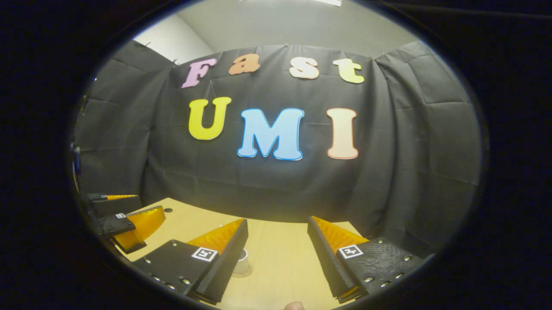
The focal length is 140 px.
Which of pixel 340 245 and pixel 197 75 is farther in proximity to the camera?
pixel 197 75

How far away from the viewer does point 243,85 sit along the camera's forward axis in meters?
0.753

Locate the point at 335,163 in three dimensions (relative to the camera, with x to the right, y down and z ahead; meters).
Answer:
(0.299, 0.029, 0.669)

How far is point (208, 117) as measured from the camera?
76.6 cm

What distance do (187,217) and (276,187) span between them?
508 millimetres

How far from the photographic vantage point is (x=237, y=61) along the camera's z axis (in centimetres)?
76.5

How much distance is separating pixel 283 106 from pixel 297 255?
2.618 ft

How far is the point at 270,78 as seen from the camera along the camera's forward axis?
735 millimetres

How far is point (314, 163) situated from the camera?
0.689 m

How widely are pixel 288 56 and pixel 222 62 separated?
514 millimetres

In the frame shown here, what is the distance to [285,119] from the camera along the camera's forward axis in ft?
2.347

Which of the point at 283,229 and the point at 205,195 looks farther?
the point at 205,195

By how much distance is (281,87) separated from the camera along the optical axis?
2.381 ft

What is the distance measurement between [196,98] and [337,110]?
928 mm

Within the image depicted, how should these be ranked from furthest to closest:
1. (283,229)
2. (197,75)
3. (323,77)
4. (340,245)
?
1. (197,75)
2. (323,77)
3. (283,229)
4. (340,245)

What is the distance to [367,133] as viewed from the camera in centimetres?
64.0

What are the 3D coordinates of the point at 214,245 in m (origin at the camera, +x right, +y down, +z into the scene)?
(-0.051, 0.080, 0.084)
